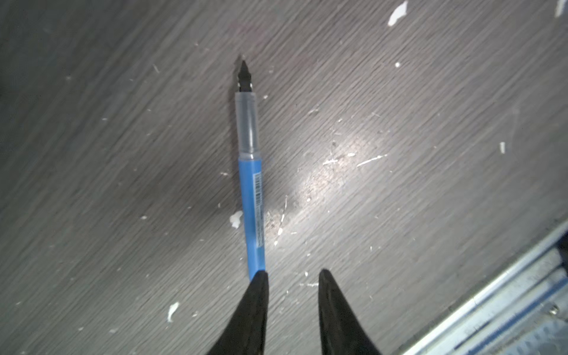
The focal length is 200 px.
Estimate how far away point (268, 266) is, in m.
0.133
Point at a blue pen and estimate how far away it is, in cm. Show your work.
Location: (245, 98)
Endpoints: (239, 170), (261, 169)
Size in pixels = √((261 - 239)² + (170 - 169)²) = 22 px
Actual size ≈ 1.1 cm
Distance = focal length · actual size / size in pixels = 200 · 1.1 / 22 = 10.0 cm
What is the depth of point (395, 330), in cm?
17.4
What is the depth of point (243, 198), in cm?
10.9
